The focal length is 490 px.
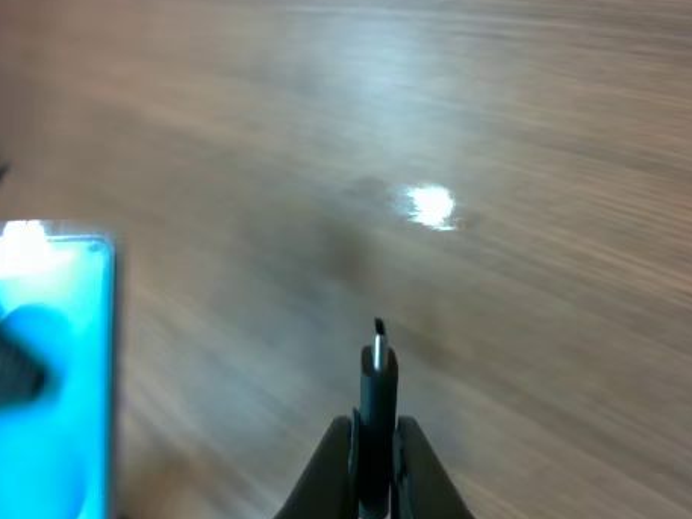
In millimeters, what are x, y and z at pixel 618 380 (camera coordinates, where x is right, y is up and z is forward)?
(124, -55, 214)

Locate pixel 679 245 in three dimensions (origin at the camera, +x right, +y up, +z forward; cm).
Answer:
(14.3, 0.6, 20.0)

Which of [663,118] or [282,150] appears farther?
[282,150]

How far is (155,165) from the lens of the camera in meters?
0.40

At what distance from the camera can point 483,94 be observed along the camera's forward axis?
0.25m

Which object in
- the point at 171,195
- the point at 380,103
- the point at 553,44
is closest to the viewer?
the point at 553,44

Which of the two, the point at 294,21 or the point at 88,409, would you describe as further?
the point at 294,21

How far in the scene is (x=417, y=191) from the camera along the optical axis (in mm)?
270

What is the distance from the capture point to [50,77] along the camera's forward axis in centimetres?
49.1

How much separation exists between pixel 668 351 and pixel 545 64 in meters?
0.14

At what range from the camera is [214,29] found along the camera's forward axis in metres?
0.36

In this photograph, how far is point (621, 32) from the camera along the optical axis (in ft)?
0.70

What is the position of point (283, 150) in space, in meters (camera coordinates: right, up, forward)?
(-0.040, 0.071, 0.324)

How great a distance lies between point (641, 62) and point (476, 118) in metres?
0.08

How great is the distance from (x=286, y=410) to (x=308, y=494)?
0.27m

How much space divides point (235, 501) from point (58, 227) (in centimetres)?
31.0

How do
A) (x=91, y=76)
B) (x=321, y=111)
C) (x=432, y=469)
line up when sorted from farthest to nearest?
(x=91, y=76)
(x=321, y=111)
(x=432, y=469)

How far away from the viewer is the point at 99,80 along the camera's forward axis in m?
0.45

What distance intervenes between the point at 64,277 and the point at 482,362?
7.55 inches

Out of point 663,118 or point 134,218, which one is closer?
point 663,118

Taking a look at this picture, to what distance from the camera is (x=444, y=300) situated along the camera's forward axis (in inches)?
10.29

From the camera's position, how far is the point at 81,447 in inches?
7.41

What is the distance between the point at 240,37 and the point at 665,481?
36.0 cm
